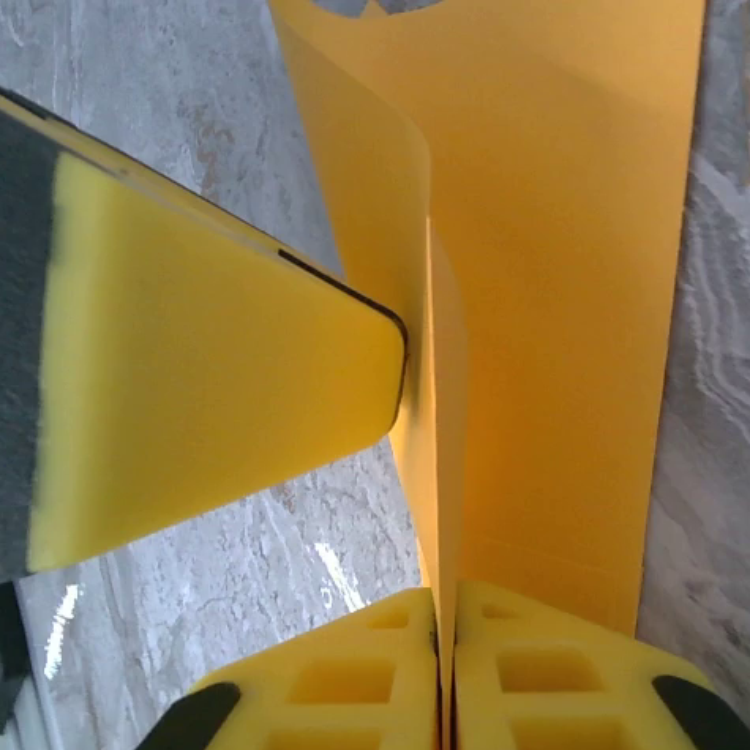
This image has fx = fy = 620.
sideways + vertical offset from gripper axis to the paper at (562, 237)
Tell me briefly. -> Correction is 0.019 m right and 0.050 m up.
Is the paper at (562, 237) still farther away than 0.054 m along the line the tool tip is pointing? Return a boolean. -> false
